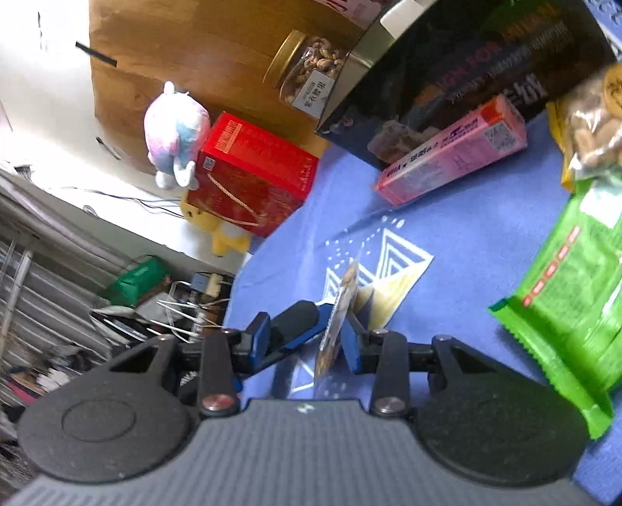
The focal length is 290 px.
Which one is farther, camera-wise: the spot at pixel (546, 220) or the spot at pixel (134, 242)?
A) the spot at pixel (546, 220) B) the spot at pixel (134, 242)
B
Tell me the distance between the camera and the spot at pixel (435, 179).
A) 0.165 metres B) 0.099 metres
A
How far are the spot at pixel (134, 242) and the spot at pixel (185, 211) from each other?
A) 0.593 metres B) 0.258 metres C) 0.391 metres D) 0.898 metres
C
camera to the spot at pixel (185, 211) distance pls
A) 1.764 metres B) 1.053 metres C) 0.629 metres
C
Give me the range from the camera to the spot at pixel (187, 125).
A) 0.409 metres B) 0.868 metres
A
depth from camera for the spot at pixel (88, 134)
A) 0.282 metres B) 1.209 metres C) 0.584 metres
C
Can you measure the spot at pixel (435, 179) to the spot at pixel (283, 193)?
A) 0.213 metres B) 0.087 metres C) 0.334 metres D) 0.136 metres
C
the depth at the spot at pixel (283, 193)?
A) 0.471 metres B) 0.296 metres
A
